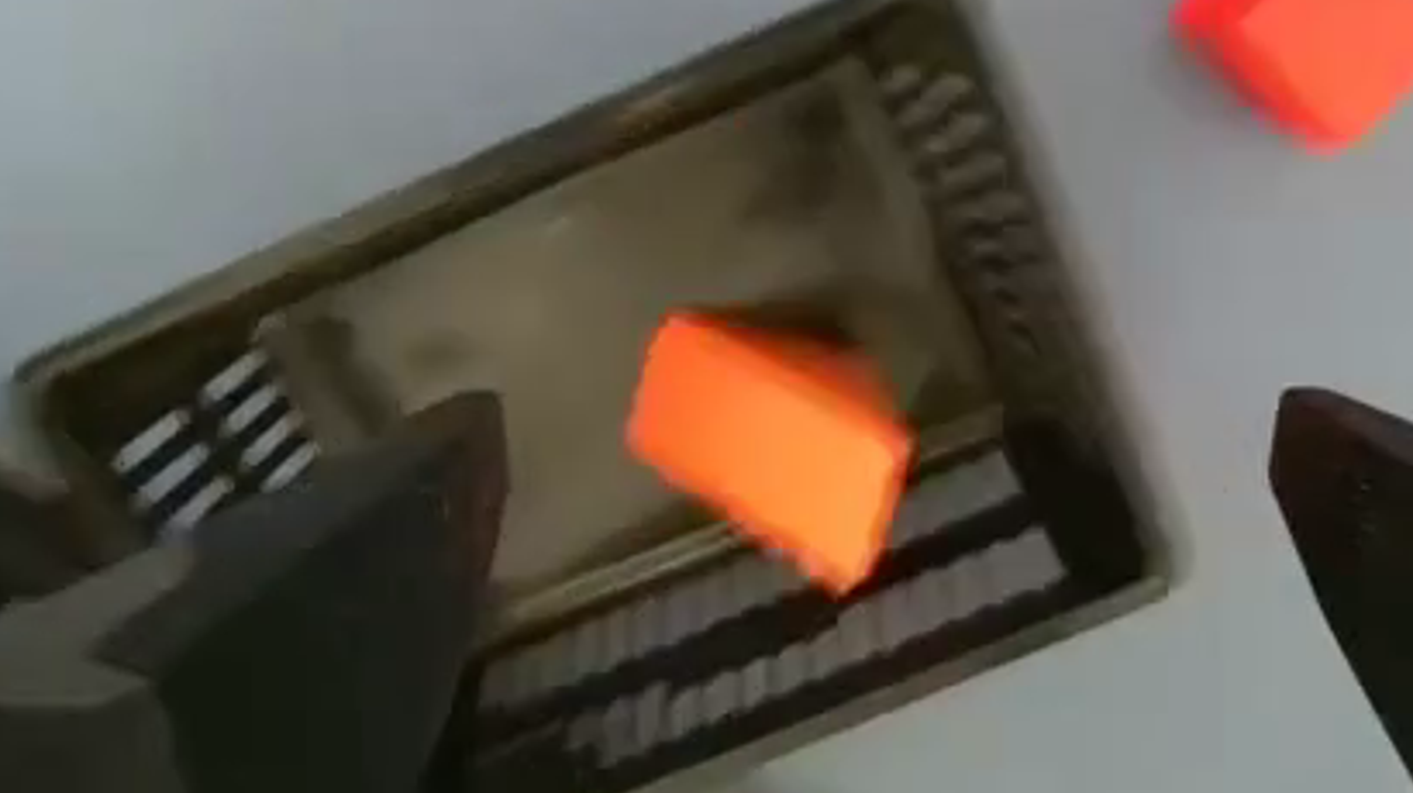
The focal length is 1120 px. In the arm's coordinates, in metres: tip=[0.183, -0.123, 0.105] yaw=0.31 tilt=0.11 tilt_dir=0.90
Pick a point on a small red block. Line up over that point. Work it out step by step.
Small red block: at (1321, 18)
Where the gripper would land: (792, 174)
Offset right in the picture: about 0.088 m
Offset up in the picture: about 0.032 m
Picture right, in the arm's axes = (cos(yaw), sin(yaw)) = (cos(0.31), sin(0.31)) = (0.952, 0.305)
Picture up, in the arm's axes = (-sin(yaw), cos(yaw)) = (-0.305, 0.952)
Move = offset right * picture right + offset up * picture up = 0.088 * (0.952, 0.305) + 0.032 * (-0.305, 0.952) = (0.074, 0.057) m
Goal = tip + move = (0.183, -0.123) + (0.074, 0.057) = (0.257, -0.066) m
Distance to move = sqrt(0.074^2 + 0.057^2) = 0.093 m
Lined up to begin with (within 0.02 m)? 0.093 >= 0.02, so no
